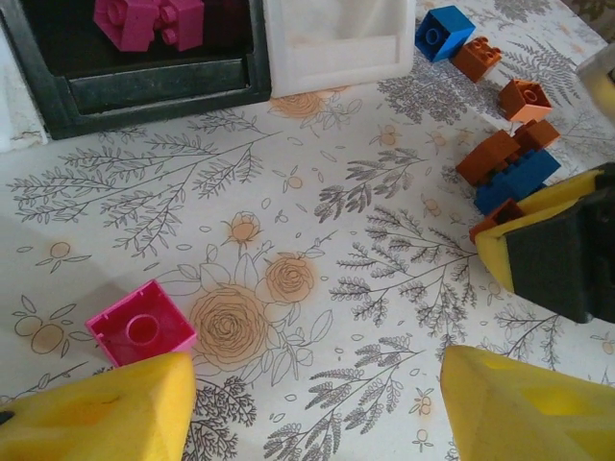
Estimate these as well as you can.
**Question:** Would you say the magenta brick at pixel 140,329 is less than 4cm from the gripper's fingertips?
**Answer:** no

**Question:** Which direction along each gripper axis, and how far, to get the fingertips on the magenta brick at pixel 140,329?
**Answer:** left: 7.3cm, down: 3.3cm and forward: 5.2cm

